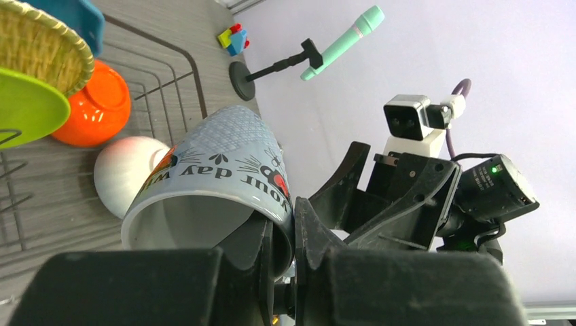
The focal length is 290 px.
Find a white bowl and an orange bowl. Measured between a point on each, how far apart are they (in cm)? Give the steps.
White bowl: at (128, 159), depth ≈ 35.6 cm
Orange bowl: at (96, 121), depth ≈ 33.1 cm
Offset across the image ≈ 4.8 cm
Depth offset = 35.6 - 33.1 = 2.5 cm
Total distance = √(offset across the image² + depth offset²) = √(4.8² + 2.5²) = 5.4 cm
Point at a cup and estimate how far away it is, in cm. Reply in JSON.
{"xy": [217, 180], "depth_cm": 10.1}
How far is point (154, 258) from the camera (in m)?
0.033
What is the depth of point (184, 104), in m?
0.573
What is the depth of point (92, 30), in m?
0.250
